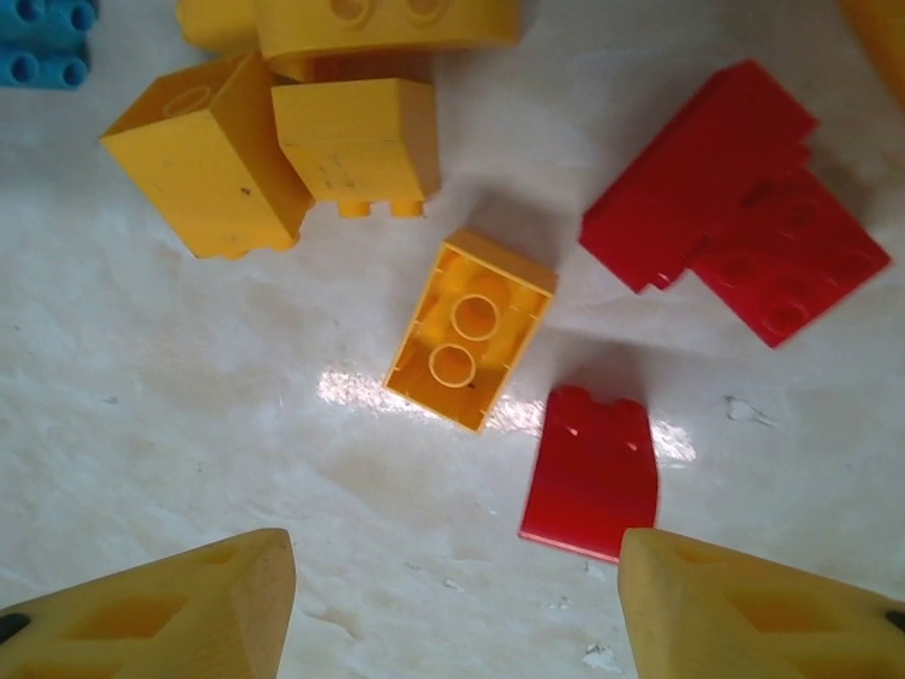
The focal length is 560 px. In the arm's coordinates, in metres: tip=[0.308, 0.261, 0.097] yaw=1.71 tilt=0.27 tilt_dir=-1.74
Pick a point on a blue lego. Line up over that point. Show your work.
Blue lego: pixel (43, 31)
Spot straight below the gripper: (527, 359)
Offset right in the image ≈ -0.135 m
Offset up in the image ≈ 0.094 m
Image right, in the arm's axes = (cos(yaw), sin(yaw)) = (cos(1.71), sin(1.71)) = (-0.139, 0.990)
Image up, in the arm's axes = (-sin(yaw), cos(yaw)) = (-0.990, -0.139)
Move = offset right × image right + offset up × image up = -0.135 × (-0.139, 0.990) + 0.094 × (-0.990, -0.139) = (-0.074, -0.147) m
Target = tip + move = (0.308, 0.261) + (-0.074, -0.147) = (0.234, 0.114) m
Length of the move = √((-0.074)² + (-0.147)²) = 0.165 m
Lined up before moving (within 0.02 m)? 0.165 ≥ 0.02, so no
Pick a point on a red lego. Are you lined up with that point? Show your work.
Red lego: pixel (596, 487)
Spot straight below the gripper: (527, 359)
Offset right in the image ≈ 0.023 m
Offset up in the image ≈ -0.016 m
Image right, in the arm's axes = (cos(yaw), sin(yaw)) = (cos(1.71), sin(1.71)) = (-0.139, 0.990)
Image up, in the arm's axes = (-sin(yaw), cos(yaw)) = (-0.990, -0.139)
Move = offset right × image right + offset up × image up = 0.023 × (-0.139, 0.990) + (-0.016) × (-0.990, -0.139) = (0.013, 0.025) m
Target = tip + move = (0.308, 0.261) + (0.013, 0.025) = (0.321, 0.286) m
Length of the move = √(0.013² + 0.025²) = 0.028 m
Lined up (within 0.02 m)? 0.028 ≥ 0.02, so no
